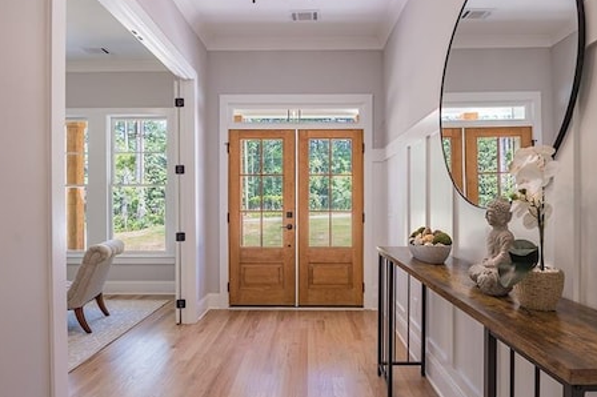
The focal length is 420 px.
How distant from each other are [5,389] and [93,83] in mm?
4606

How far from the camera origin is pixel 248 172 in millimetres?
4573

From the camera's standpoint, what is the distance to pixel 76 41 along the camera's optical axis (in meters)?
4.56

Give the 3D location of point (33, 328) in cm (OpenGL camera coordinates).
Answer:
(-104, -51, -166)

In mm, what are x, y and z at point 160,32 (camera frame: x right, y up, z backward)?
(-1011, 1216, -3079)

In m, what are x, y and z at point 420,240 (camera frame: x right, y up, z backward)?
(0.64, -0.22, -2.17)

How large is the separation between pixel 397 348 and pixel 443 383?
89 centimetres

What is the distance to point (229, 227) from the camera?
4569 mm

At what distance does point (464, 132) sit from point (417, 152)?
105cm

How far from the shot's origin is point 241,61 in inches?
179

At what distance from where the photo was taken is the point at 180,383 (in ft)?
8.69

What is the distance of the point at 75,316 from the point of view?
404 centimetres

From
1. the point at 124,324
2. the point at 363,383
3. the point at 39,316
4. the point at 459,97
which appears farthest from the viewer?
the point at 124,324

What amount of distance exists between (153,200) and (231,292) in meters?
1.79

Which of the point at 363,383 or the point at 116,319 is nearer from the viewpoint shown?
the point at 363,383

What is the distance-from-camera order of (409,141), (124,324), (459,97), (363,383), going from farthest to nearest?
(124,324), (409,141), (363,383), (459,97)

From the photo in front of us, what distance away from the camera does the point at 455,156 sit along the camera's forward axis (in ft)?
6.88

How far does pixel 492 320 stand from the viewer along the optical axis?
1.09 m

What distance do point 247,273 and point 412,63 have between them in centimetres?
271

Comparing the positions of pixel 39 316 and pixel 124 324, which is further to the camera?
pixel 124 324

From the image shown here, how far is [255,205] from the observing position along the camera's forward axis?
15.0 ft

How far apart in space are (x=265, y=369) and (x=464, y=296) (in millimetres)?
1867
